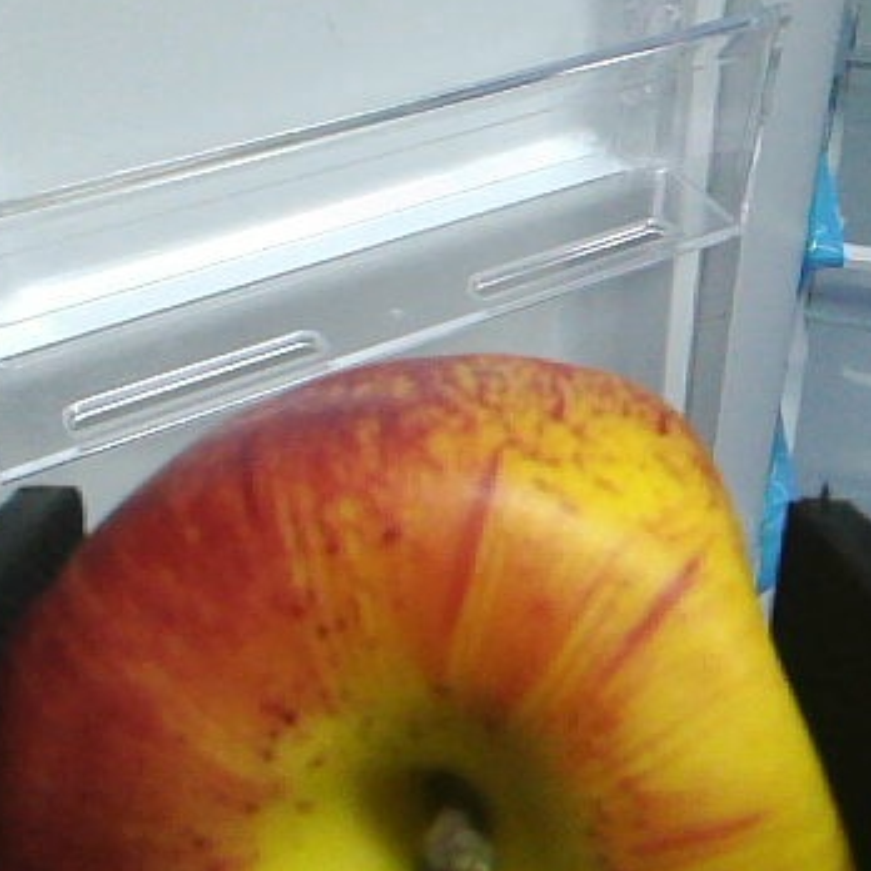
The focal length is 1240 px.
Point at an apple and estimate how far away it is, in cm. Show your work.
Position in the image: (421, 677)
Edge pixels: (23, 634), (769, 634)
Size in pixels = 769 - 23 = 746 px
Physical size ≈ 5.5 cm
Distance = focal length · physical size / size in pixels = 1240 · 5.5 / 746 = 9.1 cm
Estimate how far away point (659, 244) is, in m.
0.420
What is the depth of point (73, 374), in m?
0.365
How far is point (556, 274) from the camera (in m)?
0.405
